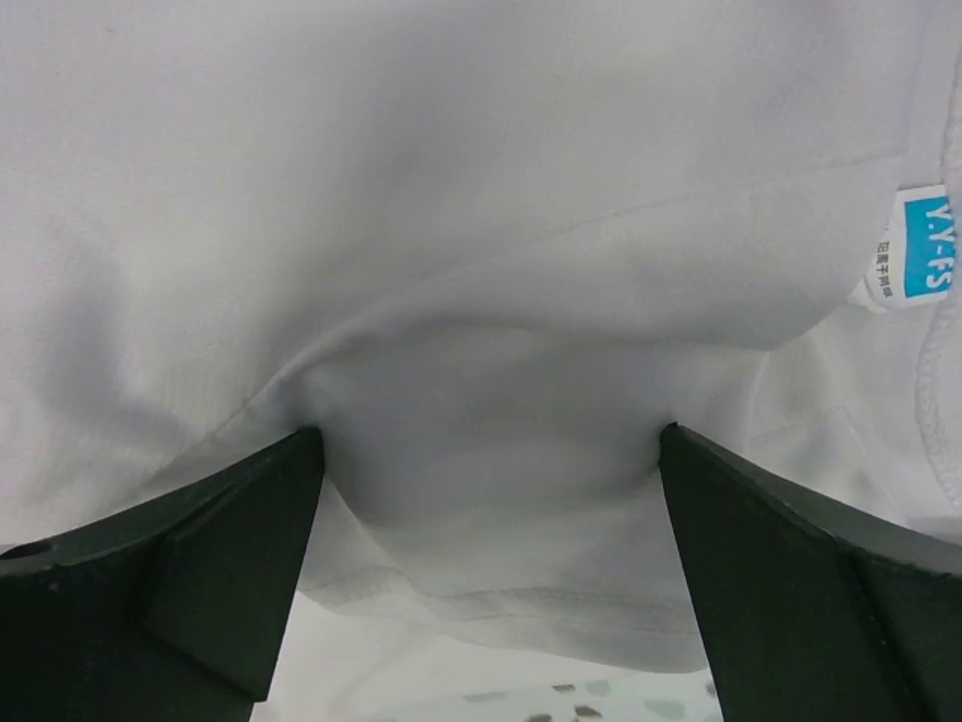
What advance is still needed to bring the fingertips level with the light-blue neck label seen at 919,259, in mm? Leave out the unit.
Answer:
19
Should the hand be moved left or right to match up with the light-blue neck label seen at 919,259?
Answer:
right
